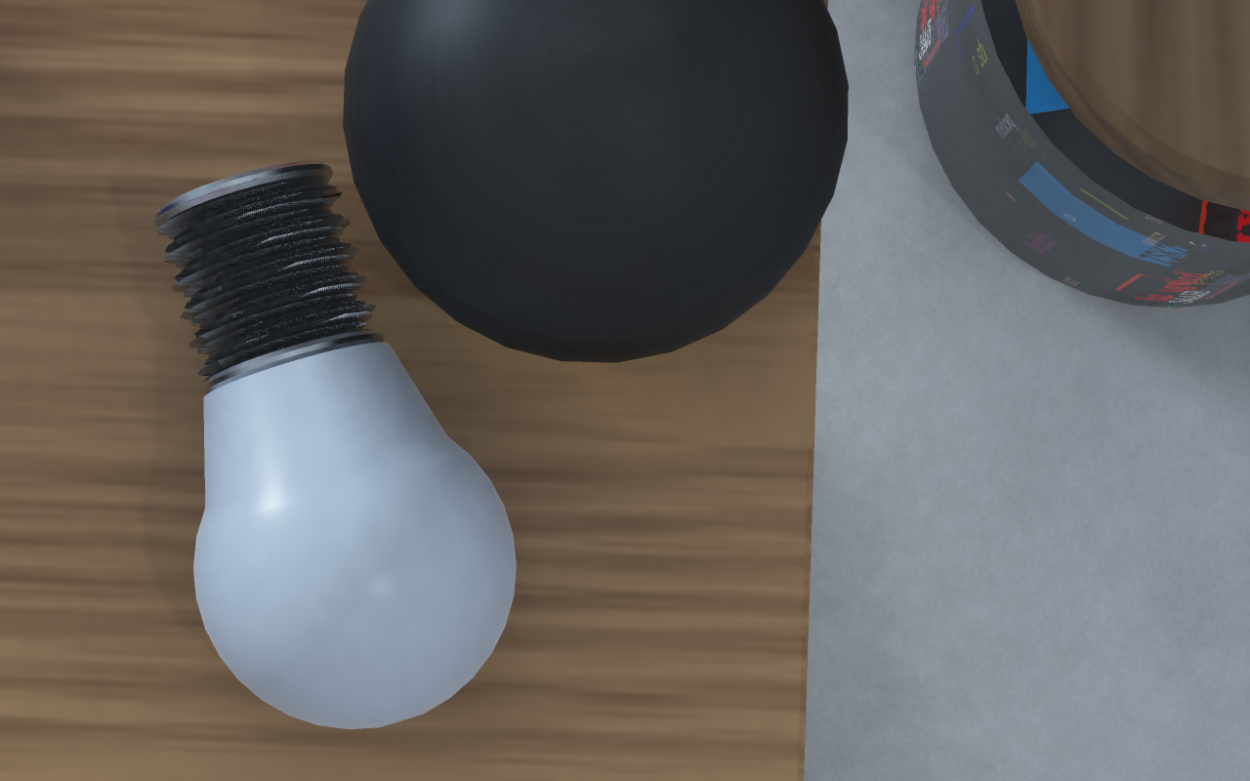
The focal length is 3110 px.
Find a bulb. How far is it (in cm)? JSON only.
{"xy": [325, 471], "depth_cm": 40.1}
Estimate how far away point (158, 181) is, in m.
0.443
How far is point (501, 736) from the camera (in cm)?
43.7
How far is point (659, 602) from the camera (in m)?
0.439
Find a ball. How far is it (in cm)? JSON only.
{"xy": [596, 160], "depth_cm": 37.9}
